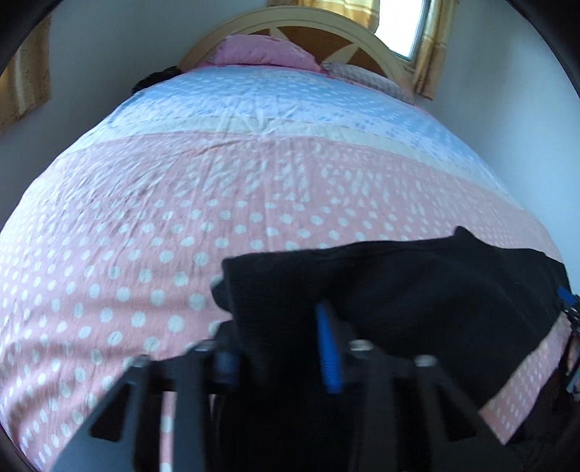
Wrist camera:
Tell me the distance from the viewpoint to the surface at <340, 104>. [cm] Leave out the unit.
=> 48.3
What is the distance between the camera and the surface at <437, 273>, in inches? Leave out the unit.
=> 5.2
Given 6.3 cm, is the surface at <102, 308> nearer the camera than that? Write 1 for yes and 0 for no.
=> 0
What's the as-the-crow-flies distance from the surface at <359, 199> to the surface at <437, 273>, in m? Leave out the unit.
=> 0.112
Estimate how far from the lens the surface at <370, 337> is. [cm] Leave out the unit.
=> 11.0
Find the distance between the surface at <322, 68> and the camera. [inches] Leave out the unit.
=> 46.9
